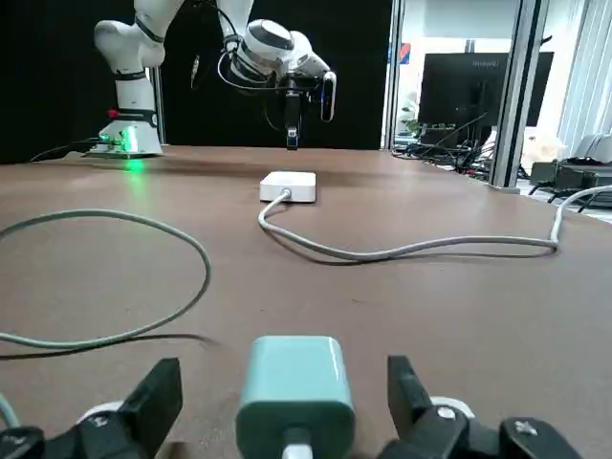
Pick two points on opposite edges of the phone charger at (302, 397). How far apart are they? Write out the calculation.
True span ≈ 4.0 cm
Edges: (241, 397), (351, 397)
Span in pixels = 351 - 241 = 110 px
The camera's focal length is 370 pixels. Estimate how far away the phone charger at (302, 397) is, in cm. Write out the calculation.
Distance = focal length · true span / span in pixels = 370 · 4.0 / 110 = 13.5 cm
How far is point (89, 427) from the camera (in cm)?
9.4
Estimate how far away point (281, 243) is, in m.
0.380
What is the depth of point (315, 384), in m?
0.138
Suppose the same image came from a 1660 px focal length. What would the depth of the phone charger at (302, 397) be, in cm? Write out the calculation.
Distance = focal length · true span / span in pixels = 1660 · 4.0 / 110 = 60.4 cm
